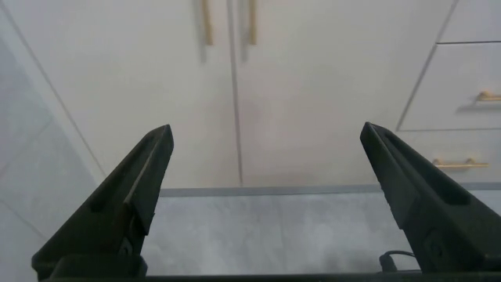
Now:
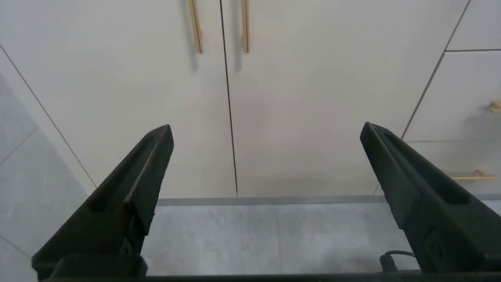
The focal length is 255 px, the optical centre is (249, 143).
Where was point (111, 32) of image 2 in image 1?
[126, 26]
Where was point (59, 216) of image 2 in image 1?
[71, 204]
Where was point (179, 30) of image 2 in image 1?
[190, 24]
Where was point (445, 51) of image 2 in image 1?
[437, 43]
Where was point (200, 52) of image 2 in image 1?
[210, 44]
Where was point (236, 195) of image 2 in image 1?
[239, 185]
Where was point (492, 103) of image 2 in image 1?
[482, 93]
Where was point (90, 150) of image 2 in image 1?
[101, 141]
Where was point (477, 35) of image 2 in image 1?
[466, 29]
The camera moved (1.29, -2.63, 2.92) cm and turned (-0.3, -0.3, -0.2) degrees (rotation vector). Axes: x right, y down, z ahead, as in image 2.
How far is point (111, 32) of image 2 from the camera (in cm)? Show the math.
Same point in image 1: (126, 26)
Lens distortion: small
Corrected for the turn = (126, 26) rotated by (0.3, 0.3, 0.2) degrees = (128, 24)
Shift in x = 128 − 111 = 17 px
Pixels from centre = 128 − 249 = -121 px
Depth = (focal length × move right − pixels from centre × move ahead) / shift = (255 × 1.29 − (-121) × 2.92) / 17 = (328.95 − (-353.32)) / 17 = 682.27 / 17 = 40.1 cm
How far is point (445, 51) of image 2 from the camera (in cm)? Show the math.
Same point in image 1: (437, 43)
Lens distortion: small
Corrected for the turn = (437, 43) rotated by (0.3, 0.3, 0.2) degrees = (440, 42)
Shift in y = 42 − 51 = -9 px, too small to triangulate
Estimated depth ≈ 44.1 cm
